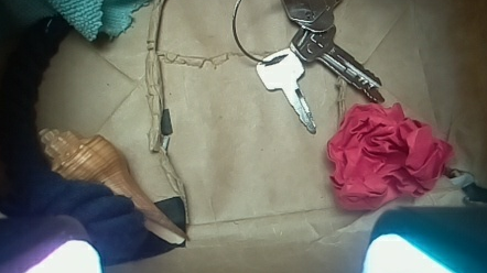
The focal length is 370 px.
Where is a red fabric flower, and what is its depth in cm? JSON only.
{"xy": [386, 155], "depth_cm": 17.2}
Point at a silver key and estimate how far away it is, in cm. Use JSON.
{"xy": [280, 69], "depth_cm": 20.8}
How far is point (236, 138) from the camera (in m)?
0.201
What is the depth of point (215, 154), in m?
0.198
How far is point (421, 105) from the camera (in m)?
0.206
